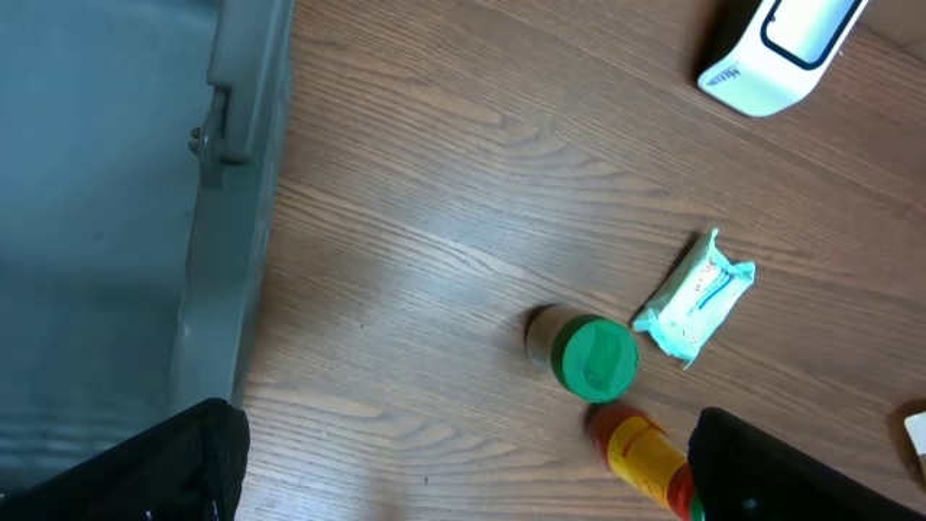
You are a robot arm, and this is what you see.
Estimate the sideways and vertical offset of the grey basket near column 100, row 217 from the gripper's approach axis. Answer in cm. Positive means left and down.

[28.0, 5.5]

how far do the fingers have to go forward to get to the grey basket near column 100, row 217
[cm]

26.5

